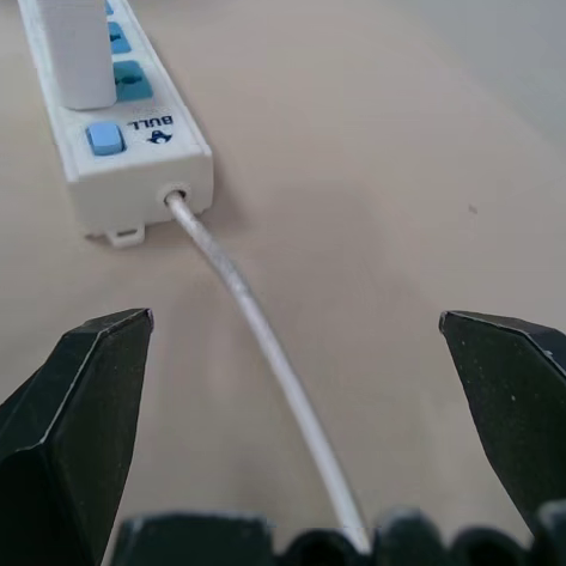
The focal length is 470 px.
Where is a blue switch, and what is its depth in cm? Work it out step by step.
Pixel: (105, 140)
Opposite edges: (90, 143), (120, 133)
Size in pixels = sqrt((120 - 90)^2 + (143 - 133)^2) = 32 px
Actual size: about 1.3 cm
Distance from the camera = focal length * actual size / size in pixels = 470 * 1.3 / 32 = 19.1 cm
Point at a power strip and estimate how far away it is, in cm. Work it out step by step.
Pixel: (138, 150)
Opposite edges: (52, 124), (176, 92)
Size in pixels = sqrt((176 - 52)^2 + (124 - 92)^2) = 128 px
Actual size: about 5.9 cm
Distance from the camera = focal length * actual size / size in pixels = 470 * 5.9 / 128 = 21.7 cm
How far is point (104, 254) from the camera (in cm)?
21.7
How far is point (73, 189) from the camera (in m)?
0.187
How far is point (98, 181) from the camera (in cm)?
18.9
